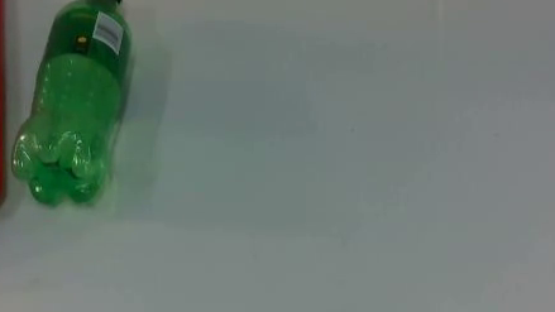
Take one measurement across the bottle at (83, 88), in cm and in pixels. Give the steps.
Actual size ~ 5.9 cm
Endpoints: (37, 80), (123, 96)
Size in pixels = sqrt((123 - 37)**2 + (96 - 80)**2) = 87 px
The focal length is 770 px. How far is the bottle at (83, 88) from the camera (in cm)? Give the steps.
Depth = focal length * actual size / size in pixels = 770 * 5.9 / 87 = 52.2 cm
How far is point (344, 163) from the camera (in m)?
0.548
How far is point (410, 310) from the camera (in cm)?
46.6
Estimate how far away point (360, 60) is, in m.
0.625
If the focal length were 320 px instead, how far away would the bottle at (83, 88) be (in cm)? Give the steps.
Depth = focal length * actual size / size in pixels = 320 * 5.9 / 87 = 21.7 cm
